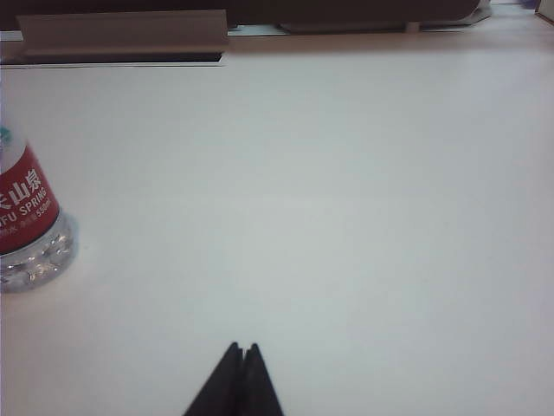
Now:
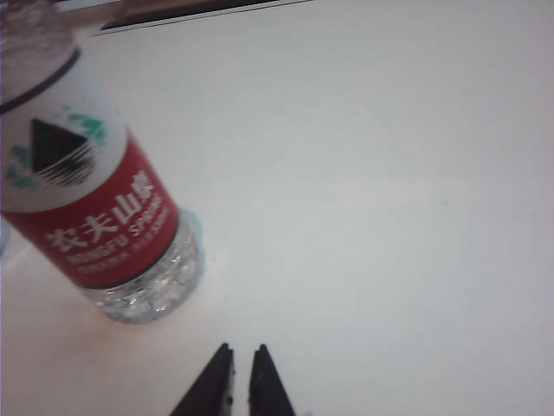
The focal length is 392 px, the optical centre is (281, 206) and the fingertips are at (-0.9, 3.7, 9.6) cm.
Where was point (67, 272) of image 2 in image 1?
out of view
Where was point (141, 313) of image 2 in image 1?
[19, 282]
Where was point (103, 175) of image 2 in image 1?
[6, 166]
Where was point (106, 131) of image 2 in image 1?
[11, 137]
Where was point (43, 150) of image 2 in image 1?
out of view
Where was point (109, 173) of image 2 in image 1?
[10, 166]
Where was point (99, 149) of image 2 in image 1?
[6, 148]
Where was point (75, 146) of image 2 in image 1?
out of view
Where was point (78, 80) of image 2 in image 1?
out of view
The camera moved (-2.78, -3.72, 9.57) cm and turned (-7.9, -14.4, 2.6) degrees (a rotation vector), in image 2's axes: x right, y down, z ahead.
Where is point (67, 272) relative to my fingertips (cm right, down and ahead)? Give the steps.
Same point in image 1: out of view, so can't triangulate
Estimated depth ~ 17.8 cm
Right of the camera = (x - centre x) * depth / focal length = (67 - 281) * 17.8 / 392 = -9.7 cm
Down from the camera = (y - centre y) * depth / focal length = (272 - 206) * 17.8 / 392 = 3.0 cm
From the fingertips = (right, down, depth) - fingertips = (-9.7, 3.0, 17.8) - (-0.9, 3.7, 9.6) = (-8.8, -0.7, 8.2) cm
Between the fingers? no
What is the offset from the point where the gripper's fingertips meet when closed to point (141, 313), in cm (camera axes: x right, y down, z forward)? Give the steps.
Same point in image 1: (19, 282)
Lens distortion: small
Corrected for the turn = (19, 282) rotated by (7.9, 14.4, -2.6) degrees = (148, 229)
Disparity in y = 229 - 313 = -84 px
Pixels from centre = 229 - 206 = 23 px
Depth = (focal length * move down - pixels from centre * move ahead) / disparity = (392 * (-3.72) - 23 * 9.57) / (-84) = (-1458.24 - 220.11) / (-84) = -1678.35 / (-84) = 20.0 cm
Right of the camera = (x - centre x) * depth / focal length = (141 - 281) * 20.0 / 392 = -7.1 cm
Down from the camera = (y - centre y) * depth / focal length = (313 - 206) * 20.0 / 392 = 5.5 cm
From the fingertips = (right, down, depth) - fingertips = (-7.1, 5.5, 20.0) - (-0.9, 3.7, 9.6) = (-6.2, 1.8, 10.4) cm
Between the fingers? no
